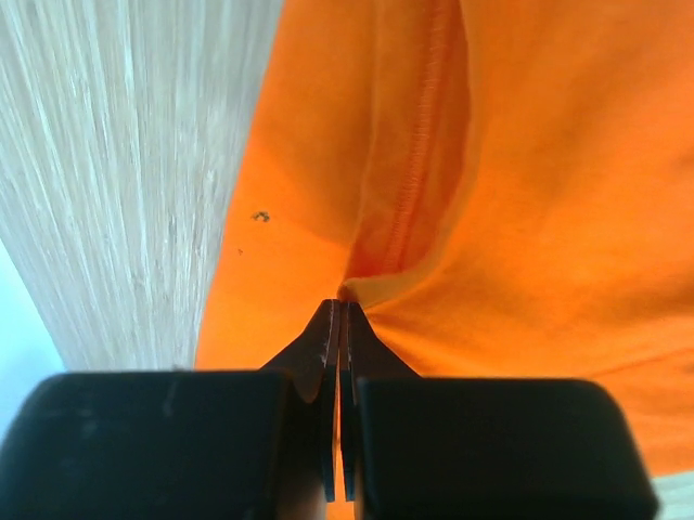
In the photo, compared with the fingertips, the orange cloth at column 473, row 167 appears higher.
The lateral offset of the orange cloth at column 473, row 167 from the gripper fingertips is 3.9 cm right.
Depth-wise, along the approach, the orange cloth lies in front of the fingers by 1.8 cm.
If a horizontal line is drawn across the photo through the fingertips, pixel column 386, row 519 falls below it.
